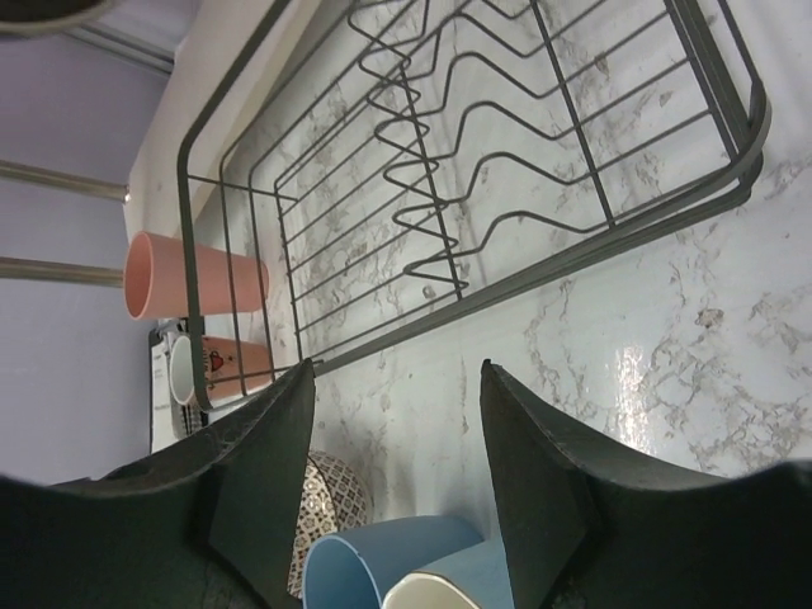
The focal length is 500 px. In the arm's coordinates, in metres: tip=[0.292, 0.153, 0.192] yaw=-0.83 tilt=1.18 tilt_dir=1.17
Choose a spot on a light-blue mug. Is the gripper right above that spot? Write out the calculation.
Light-blue mug: at (339, 561)
Going straight down, the gripper lands at: (629, 371)
Gap right in the image ≈ -0.157 m
Gap up in the image ≈ -0.119 m
Image right, in the arm's axes = (cos(yaw), sin(yaw)) = (cos(-0.83), sin(-0.83)) = (0.675, -0.738)
Image up, in the arm's axes = (-sin(yaw), cos(yaw)) = (0.738, 0.675)
Move = gap right * image right + gap up * image up = -0.157 * (0.675, -0.738) + (-0.119) * (0.738, 0.675) = (-0.194, 0.036) m
New position = tip + move = (0.292, 0.153) + (-0.194, 0.036) = (0.098, 0.189) m
Length of the move = sqrt((-0.194)^2 + 0.036^2) = 0.197 m
Lined up (within 0.02 m)? 0.197 >= 0.02, so no
